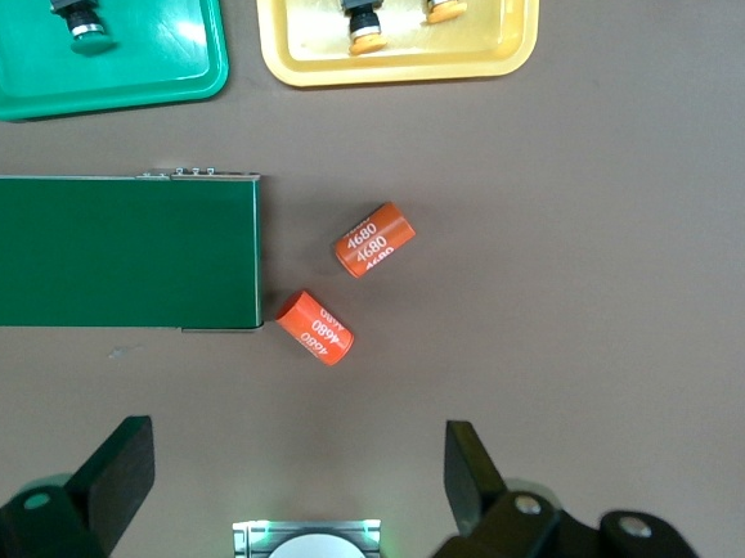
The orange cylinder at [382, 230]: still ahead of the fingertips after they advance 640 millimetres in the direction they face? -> no
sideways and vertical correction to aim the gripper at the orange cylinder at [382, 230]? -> right 62 millimetres, up 40 millimetres
